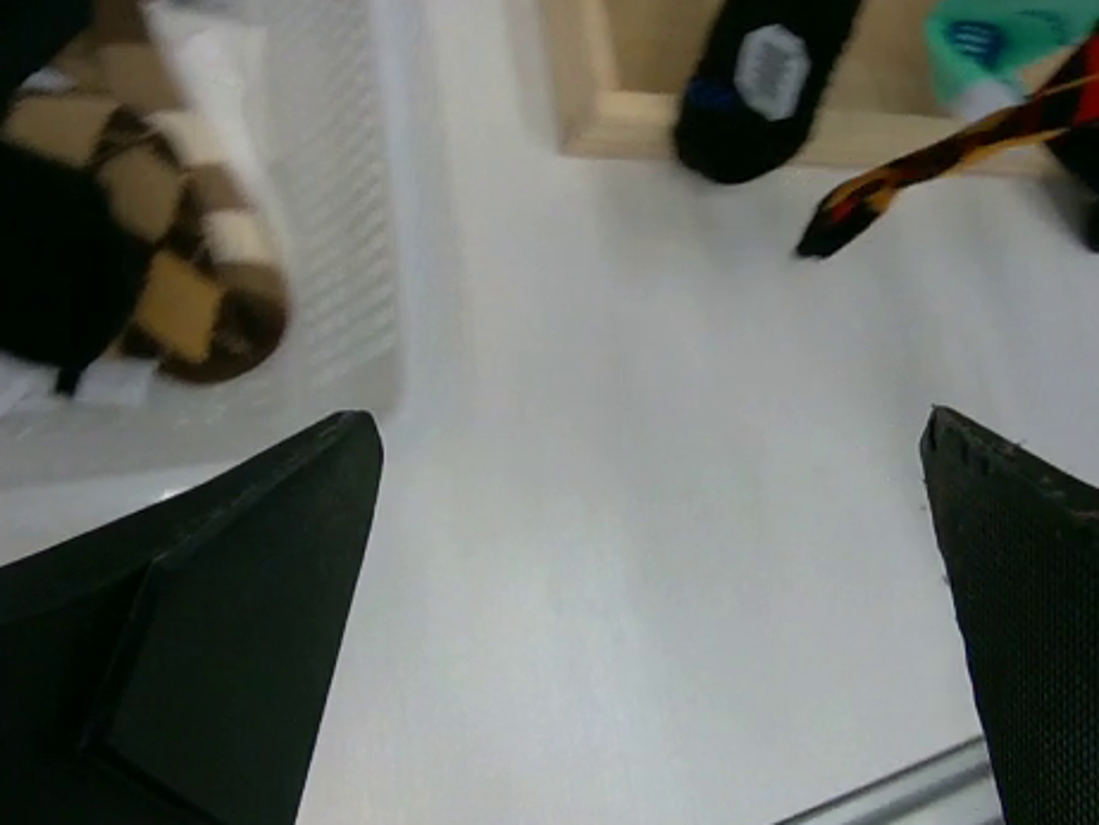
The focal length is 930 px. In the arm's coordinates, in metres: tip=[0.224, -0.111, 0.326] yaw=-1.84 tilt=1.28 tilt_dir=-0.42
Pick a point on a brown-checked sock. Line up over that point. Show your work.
Brown-checked sock: at (168, 220)
Going straight down, the gripper lands at: (329, 584)
Error right in the image ≈ -0.090 m
Error up in the image ≈ 0.142 m
Image right, in the arm's axes = (cos(yaw), sin(yaw)) = (cos(-1.84), sin(-1.84)) = (-0.266, -0.964)
Image up, in the arm's axes = (-sin(yaw), cos(yaw)) = (0.964, -0.266)
Move = error right × image right + error up × image up = -0.090 × (-0.266, -0.964) + 0.142 × (0.964, -0.266) = (0.161, 0.049) m
New position = tip + move = (0.224, -0.111) + (0.161, 0.049) = (0.385, -0.062) m
Length of the move = √(0.161² + 0.049²) = 0.168 m
Lined up already (within 0.02 m)? 0.168 ≥ 0.02, so no
